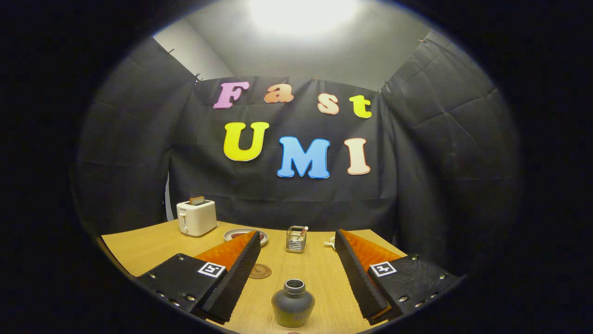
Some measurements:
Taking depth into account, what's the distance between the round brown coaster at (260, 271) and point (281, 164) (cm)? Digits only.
71.0
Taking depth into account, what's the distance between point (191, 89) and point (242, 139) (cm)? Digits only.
102.7
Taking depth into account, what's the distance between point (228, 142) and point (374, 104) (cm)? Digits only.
116.3
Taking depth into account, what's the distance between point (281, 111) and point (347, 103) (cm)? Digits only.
50.7
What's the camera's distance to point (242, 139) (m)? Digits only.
0.968
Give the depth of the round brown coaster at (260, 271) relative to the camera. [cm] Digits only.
36.5
